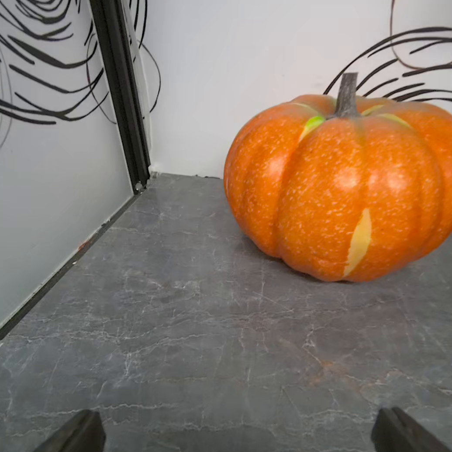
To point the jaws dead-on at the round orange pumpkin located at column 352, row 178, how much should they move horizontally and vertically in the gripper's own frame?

right 8.0 centimeters and up 4.1 centimeters

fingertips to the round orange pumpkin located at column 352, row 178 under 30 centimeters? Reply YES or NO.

YES

